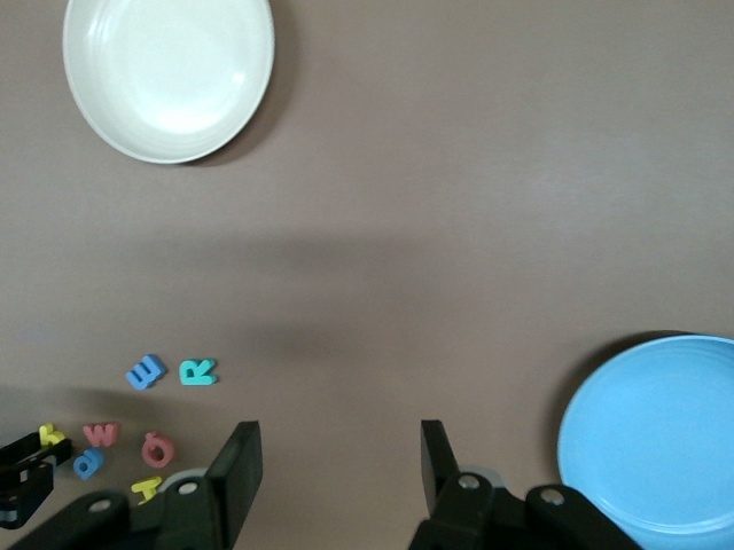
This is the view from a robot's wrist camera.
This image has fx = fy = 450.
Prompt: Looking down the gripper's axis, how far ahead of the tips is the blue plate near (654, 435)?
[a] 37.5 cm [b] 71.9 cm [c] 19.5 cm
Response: c

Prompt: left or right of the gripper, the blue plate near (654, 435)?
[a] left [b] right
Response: b

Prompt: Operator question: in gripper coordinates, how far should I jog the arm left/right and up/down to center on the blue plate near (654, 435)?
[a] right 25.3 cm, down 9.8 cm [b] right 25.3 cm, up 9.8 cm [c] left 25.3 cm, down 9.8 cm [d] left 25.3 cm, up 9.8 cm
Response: a

